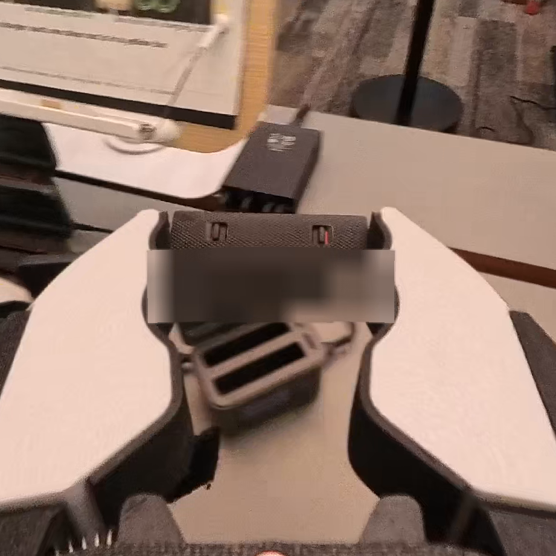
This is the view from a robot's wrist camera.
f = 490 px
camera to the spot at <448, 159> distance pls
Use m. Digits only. 0.475
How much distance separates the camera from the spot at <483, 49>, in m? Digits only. 1.965
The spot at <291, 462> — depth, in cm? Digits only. 30.5
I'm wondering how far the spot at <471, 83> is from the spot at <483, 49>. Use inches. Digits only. 11.0
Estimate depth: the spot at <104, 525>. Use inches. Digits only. 2.7
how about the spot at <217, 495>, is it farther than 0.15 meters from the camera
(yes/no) Yes.
